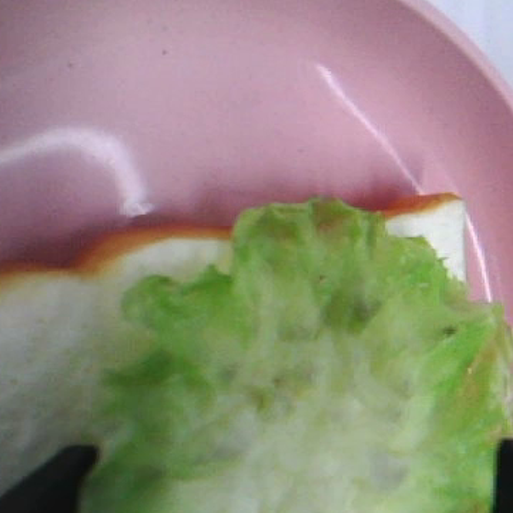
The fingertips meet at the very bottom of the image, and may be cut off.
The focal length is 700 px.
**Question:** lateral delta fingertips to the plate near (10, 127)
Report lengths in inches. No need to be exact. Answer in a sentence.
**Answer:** I need to move sideways to line up with the plate near (10, 127), and the move is 2 inches left.

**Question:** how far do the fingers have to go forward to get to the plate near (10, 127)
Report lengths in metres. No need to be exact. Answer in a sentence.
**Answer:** In the gripper's forward direction, the gap from the tips to the plate near (10, 127) measures 0.03 metres.

